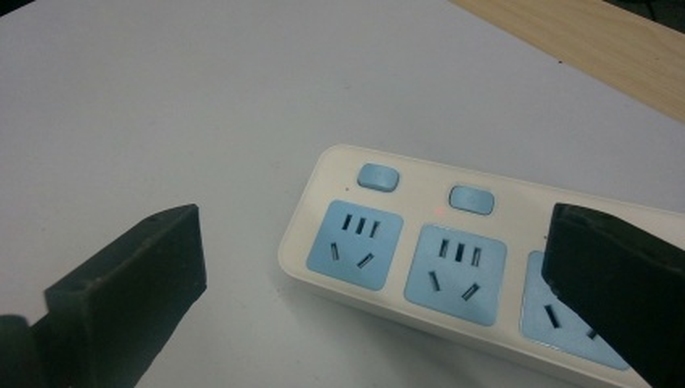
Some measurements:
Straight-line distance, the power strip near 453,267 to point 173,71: 25.4cm.
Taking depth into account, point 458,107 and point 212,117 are 16.3cm apart.
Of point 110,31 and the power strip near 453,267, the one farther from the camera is point 110,31.
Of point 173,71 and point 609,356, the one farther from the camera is point 173,71.
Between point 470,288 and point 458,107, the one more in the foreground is point 470,288.
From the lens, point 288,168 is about 21.0cm away.
